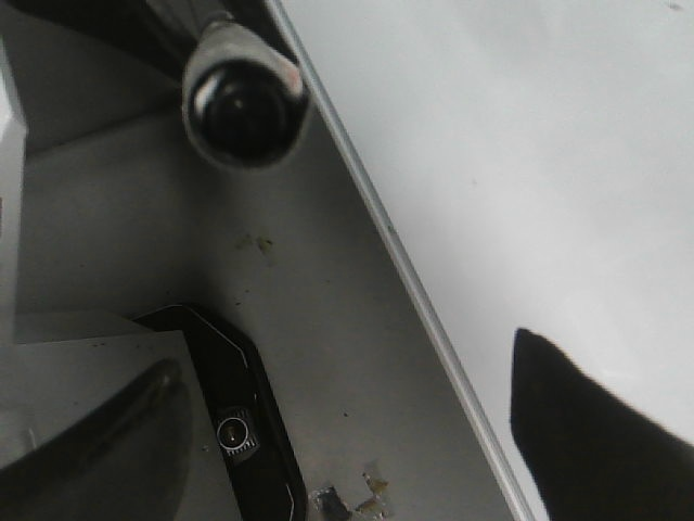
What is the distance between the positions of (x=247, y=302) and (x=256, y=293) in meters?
0.026

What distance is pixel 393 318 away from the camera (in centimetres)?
115.0

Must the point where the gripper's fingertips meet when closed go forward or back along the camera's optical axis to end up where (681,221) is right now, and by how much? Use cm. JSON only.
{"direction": "forward", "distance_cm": 16.8}

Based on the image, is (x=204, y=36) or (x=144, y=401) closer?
(x=144, y=401)

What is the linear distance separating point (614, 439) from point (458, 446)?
109.1 cm

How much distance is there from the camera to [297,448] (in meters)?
1.074

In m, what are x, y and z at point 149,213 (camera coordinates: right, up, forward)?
(-0.437, 0.078, 1.205)

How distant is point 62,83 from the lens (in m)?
1.009

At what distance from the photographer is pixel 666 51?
0.278 metres

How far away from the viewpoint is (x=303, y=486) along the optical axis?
103.1cm

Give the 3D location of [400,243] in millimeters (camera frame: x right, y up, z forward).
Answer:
(48, 4, 445)

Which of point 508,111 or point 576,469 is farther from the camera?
point 508,111

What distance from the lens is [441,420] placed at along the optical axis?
3.602ft

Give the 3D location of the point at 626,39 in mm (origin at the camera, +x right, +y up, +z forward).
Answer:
(153, 112, 291)

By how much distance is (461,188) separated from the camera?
15.35 inches

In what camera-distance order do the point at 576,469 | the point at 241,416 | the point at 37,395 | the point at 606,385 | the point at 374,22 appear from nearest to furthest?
1. the point at 576,469
2. the point at 606,385
3. the point at 374,22
4. the point at 37,395
5. the point at 241,416

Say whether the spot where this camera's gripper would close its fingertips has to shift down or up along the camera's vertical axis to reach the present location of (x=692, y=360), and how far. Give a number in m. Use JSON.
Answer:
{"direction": "down", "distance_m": 0.028}

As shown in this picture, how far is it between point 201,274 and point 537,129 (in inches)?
37.28

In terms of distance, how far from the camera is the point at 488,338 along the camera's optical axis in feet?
1.277

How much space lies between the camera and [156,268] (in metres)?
1.173

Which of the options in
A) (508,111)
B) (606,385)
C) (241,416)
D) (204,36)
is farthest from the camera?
(241,416)

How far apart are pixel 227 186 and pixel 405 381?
23.09 inches

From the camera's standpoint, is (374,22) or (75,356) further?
(75,356)

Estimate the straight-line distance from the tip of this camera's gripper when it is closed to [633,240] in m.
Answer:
0.250

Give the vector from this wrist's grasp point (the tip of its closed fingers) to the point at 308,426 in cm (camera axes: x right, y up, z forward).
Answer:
(-7.4, -32.9, 97.2)

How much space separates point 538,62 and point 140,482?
324 mm

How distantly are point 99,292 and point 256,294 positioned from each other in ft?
1.105
